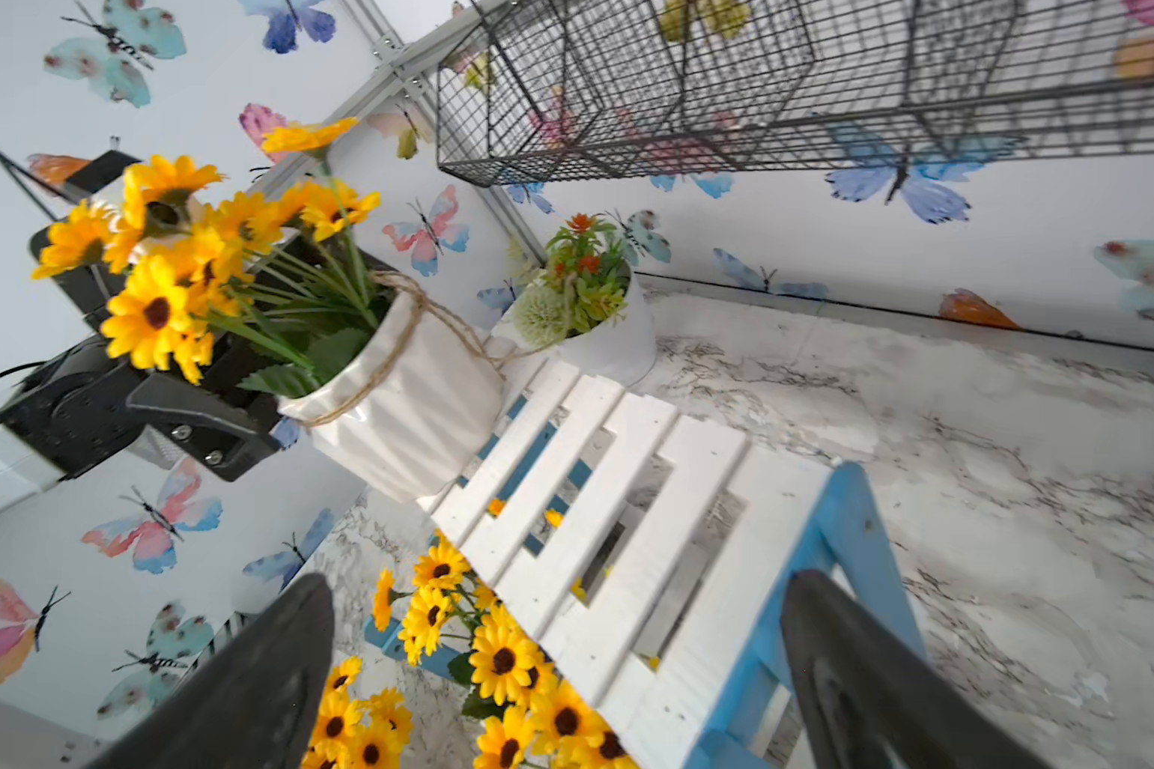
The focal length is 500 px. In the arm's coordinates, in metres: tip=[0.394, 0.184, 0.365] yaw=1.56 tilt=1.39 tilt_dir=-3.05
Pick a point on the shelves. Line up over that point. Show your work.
Shelves: at (608, 532)
Spot straight below the gripper: (699, 731)
Offset right in the image ≈ -0.025 m
Offset up in the image ≈ 0.068 m
Image right, in the arm's axes = (cos(yaw), sin(yaw)) = (cos(1.56), sin(1.56)) = (0.011, 1.000)
Image up, in the arm's axes = (-sin(yaw), cos(yaw)) = (-1.000, 0.011)
Move = offset right * image right + offset up * image up = -0.025 * (0.011, 1.000) + 0.068 * (-1.000, 0.011) = (-0.068, -0.024) m
Goal = tip + move = (0.394, 0.184) + (-0.068, -0.024) = (0.326, 0.160) m
Distance to move = sqrt((-0.068)^2 + (-0.024)^2) = 0.072 m
Already lined up (within 0.02 m)? 0.072 >= 0.02, so no
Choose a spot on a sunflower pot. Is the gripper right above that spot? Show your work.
Sunflower pot: at (415, 407)
Spot straight below the gripper: (699, 731)
Offset right in the image ≈ -0.095 m
Offset up in the image ≈ 0.121 m
Image right, in the arm's axes = (cos(yaw), sin(yaw)) = (cos(1.56), sin(1.56)) = (0.011, 1.000)
Image up, in the arm's axes = (-sin(yaw), cos(yaw)) = (-1.000, 0.011)
Move = offset right * image right + offset up * image up = -0.095 * (0.011, 1.000) + 0.121 * (-1.000, 0.011) = (-0.122, -0.094) m
Goal = tip + move = (0.394, 0.184) + (-0.122, -0.094) = (0.272, 0.090) m
Distance to move = sqrt((-0.122)^2 + (-0.094)^2) = 0.154 m
Lined up (within 0.02 m)? 0.154 >= 0.02, so no
